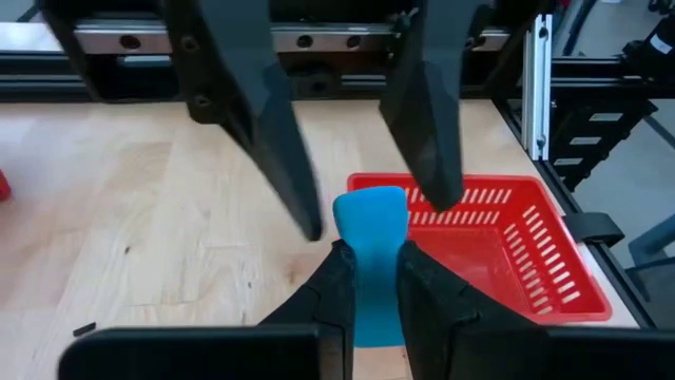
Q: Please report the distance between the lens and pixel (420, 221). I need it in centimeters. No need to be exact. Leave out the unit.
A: 29
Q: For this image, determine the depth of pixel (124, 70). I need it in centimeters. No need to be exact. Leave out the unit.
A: 13
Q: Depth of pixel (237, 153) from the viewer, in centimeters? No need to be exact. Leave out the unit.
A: 34
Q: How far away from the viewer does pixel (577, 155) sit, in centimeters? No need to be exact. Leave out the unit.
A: 51
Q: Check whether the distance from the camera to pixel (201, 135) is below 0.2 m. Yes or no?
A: No.
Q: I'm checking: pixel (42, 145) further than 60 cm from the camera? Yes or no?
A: No.
